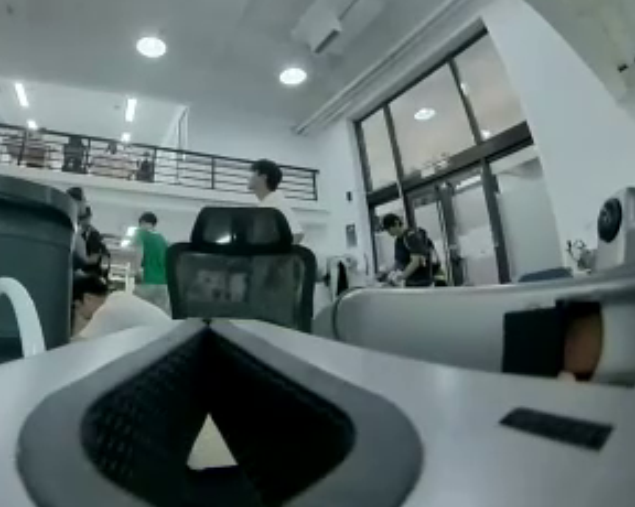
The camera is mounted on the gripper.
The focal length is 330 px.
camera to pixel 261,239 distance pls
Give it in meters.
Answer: It's 1.158 meters away.
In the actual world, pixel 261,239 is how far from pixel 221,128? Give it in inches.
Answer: Estimated: 225.6 inches.
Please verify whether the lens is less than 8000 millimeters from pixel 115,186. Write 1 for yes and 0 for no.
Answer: 1
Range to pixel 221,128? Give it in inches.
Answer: About 239.8 inches.
